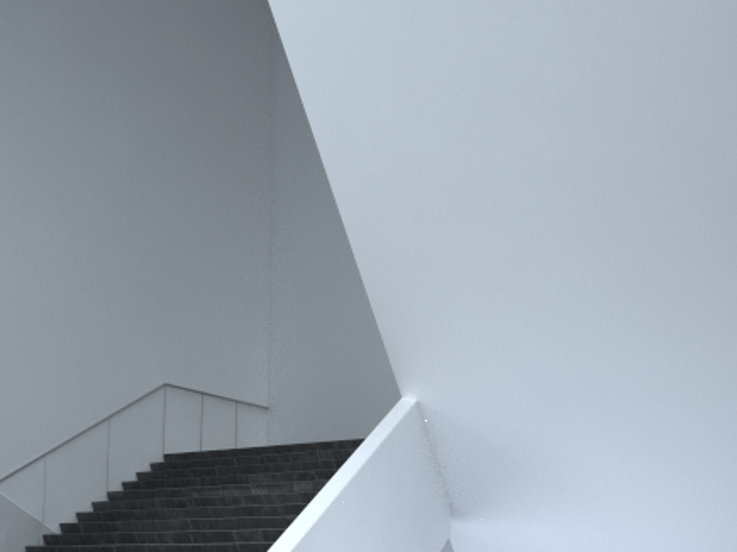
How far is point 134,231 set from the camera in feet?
75.0

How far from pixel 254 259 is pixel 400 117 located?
41.6ft

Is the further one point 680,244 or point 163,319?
point 163,319

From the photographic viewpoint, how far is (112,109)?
22.6 meters

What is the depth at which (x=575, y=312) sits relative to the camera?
14.4 meters

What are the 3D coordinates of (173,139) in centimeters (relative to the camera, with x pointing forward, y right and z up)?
(2414, -313, 219)

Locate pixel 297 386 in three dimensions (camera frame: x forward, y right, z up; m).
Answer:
(25.88, -1.23, -1.92)

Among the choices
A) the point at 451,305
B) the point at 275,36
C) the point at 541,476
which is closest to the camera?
the point at 451,305

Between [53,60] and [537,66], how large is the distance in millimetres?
10785

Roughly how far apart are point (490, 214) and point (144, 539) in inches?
285

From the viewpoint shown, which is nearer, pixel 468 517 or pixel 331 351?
pixel 468 517

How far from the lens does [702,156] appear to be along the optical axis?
12.0 m

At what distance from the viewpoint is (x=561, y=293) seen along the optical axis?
47.0 feet

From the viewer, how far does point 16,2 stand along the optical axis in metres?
20.7

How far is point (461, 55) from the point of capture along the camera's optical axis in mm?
12806

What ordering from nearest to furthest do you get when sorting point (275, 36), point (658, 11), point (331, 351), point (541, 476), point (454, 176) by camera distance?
point (658, 11)
point (454, 176)
point (541, 476)
point (331, 351)
point (275, 36)

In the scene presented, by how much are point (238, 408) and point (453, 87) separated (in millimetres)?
13069

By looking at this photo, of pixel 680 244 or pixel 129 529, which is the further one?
pixel 129 529

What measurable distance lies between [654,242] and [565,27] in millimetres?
2200

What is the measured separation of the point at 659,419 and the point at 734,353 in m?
1.58

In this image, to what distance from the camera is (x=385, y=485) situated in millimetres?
15892

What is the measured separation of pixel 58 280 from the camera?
21.0 m

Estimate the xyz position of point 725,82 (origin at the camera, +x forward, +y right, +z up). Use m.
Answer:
(11.35, 2.61, 1.41)
